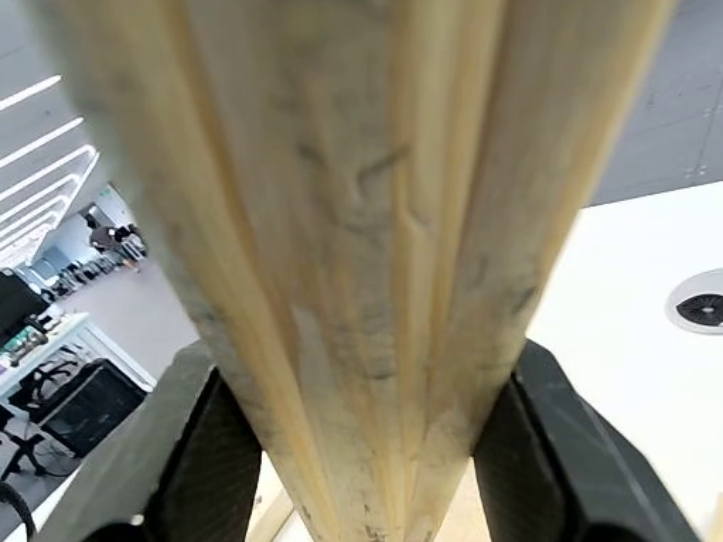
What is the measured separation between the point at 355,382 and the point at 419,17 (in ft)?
0.147

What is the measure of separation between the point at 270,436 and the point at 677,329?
11.26 inches

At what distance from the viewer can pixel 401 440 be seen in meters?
0.072

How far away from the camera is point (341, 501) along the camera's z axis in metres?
0.089

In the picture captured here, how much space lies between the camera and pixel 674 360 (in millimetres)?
248

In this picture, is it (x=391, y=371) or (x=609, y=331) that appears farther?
(x=609, y=331)

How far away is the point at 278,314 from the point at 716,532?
0.205 metres

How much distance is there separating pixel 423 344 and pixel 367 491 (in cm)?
4.5

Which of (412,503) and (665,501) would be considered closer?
(665,501)

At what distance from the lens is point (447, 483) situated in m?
0.086

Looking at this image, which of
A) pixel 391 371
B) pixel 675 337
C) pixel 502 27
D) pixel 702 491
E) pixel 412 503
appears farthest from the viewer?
pixel 675 337

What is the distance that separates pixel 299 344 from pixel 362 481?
41 mm

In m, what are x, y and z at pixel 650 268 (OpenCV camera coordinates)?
(0.214, -0.002, 0.316)

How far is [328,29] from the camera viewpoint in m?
0.039

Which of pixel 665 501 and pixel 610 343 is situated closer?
pixel 665 501

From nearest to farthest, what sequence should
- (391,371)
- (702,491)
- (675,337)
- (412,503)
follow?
(391,371)
(412,503)
(702,491)
(675,337)

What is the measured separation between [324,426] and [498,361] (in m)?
0.030

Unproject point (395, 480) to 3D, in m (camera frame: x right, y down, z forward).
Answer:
(0.007, 0.042, 0.082)

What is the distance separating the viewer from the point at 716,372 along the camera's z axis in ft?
0.747

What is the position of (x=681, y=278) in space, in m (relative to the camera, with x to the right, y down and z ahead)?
(0.220, 0.005, 0.292)

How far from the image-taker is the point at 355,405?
2.56 inches

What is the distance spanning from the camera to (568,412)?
0.193 feet

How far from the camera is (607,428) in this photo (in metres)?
0.057
